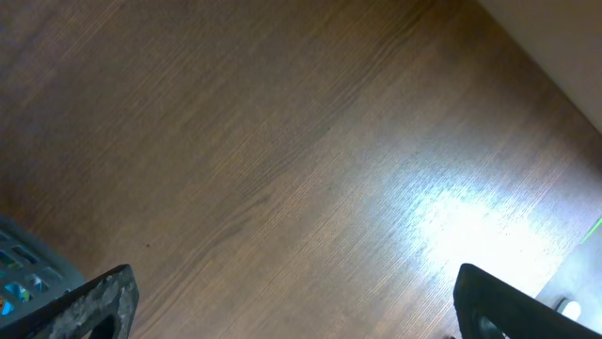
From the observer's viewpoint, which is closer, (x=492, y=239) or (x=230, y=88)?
(x=230, y=88)

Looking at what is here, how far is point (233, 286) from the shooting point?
0.374m

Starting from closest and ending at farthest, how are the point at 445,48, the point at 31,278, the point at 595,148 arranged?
1. the point at 31,278
2. the point at 445,48
3. the point at 595,148

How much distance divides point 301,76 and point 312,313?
0.975 ft

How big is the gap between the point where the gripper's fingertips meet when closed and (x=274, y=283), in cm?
30.7

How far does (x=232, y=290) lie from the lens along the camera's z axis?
37.4cm

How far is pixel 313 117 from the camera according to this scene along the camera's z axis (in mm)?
379

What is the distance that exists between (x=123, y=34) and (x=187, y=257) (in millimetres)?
272

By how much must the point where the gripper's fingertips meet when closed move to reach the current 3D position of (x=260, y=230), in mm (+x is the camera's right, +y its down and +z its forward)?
(-47, 41, 281)

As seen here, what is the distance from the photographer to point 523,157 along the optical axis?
41.3 cm

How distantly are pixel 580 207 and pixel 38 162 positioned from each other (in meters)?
0.702

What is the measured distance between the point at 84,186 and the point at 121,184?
0.137 feet

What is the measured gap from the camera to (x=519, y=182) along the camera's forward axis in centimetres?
41.4

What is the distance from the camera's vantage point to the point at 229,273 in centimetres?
37.3

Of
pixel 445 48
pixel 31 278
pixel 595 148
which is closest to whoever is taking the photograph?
pixel 31 278

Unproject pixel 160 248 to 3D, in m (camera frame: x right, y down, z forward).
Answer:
(-0.165, 0.095, 0.363)

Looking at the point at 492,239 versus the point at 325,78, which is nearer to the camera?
the point at 325,78

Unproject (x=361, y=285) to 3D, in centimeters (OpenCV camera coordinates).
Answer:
(8.2, 15.2, 39.3)

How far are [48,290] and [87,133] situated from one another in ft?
0.561

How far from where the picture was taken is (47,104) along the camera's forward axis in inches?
13.51

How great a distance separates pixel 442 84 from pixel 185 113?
32.7 centimetres

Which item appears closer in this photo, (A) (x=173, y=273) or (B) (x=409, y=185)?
(A) (x=173, y=273)

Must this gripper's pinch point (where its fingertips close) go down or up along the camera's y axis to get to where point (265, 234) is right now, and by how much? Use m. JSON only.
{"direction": "down", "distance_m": 0.047}

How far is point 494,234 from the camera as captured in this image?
412 mm

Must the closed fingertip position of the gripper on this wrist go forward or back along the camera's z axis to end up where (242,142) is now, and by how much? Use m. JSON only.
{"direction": "forward", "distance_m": 0.275}

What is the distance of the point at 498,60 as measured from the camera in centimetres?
40.4

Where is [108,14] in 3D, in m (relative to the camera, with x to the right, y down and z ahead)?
(-0.218, -0.177, 0.348)
